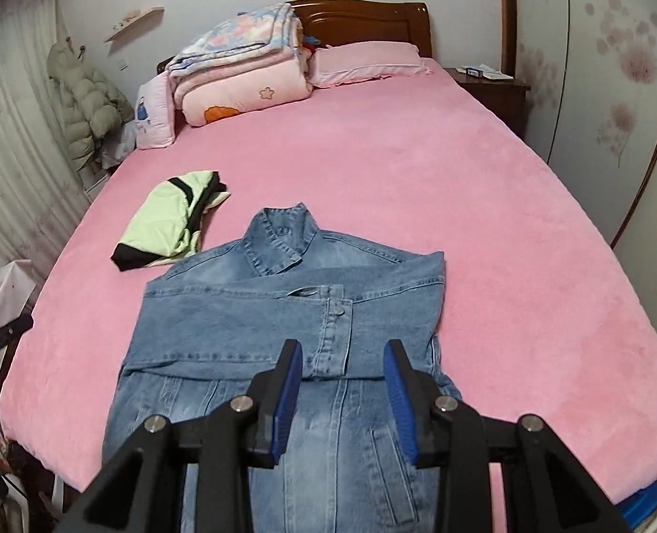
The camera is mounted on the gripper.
camera to pixel (424, 303) distance pls
In millimetres, please. Answer: 405
camera to pixel (248, 95) distance pls
In millimetres, please. Answer: 1152
camera to pixel (355, 37) distance pls
In millimetres, please. Answer: 1355
camera to pixel (577, 243) distance pls
In millimetres, please. Answer: 431
camera to pixel (491, 163) distance pls
In millimetres, please. Answer: 644
camera to pixel (119, 283) distance pls
In millimetres, please. Answer: 603
Looking at this photo, what's the depth of pixel (505, 121) in millimetres? Answer: 1428
